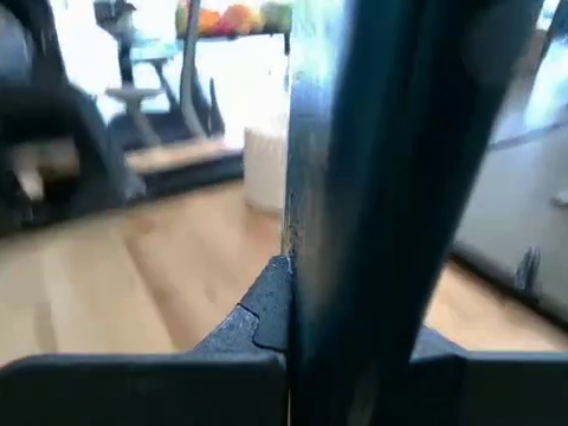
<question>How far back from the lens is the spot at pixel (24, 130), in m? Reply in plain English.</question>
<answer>The estimated depth of the spot at pixel (24, 130) from the camera is 0.161 m.</answer>
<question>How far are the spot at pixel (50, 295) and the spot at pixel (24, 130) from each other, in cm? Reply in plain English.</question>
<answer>A string stretched from the spot at pixel (50, 295) to the spot at pixel (24, 130) would measure 31.2 cm.</answer>
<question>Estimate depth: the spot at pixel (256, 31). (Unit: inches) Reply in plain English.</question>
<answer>Seen from the camera, the spot at pixel (256, 31) lies at a depth of 87.7 in.</answer>
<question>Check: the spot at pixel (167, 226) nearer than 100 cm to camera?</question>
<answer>Yep.</answer>
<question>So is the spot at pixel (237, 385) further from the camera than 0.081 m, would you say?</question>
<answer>Nope.</answer>
